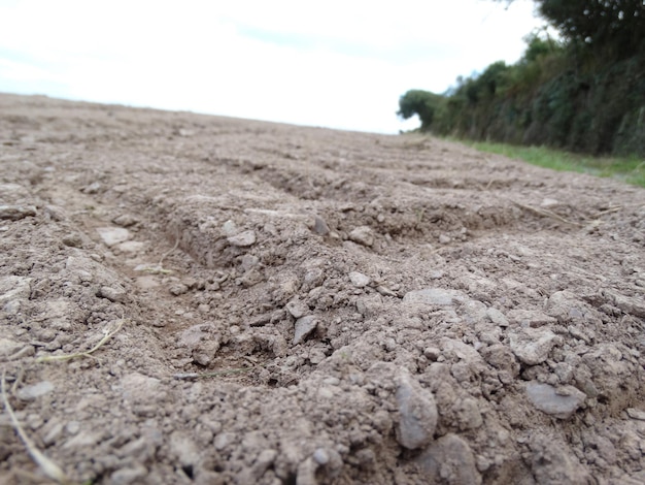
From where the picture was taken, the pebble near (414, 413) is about 30 cm away.
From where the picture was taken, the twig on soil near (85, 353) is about 33 cm away.
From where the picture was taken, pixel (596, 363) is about 35 cm away.
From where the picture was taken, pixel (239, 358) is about 39 cm away.
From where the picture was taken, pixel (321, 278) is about 44 cm away.
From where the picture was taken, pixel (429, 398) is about 31 cm away.
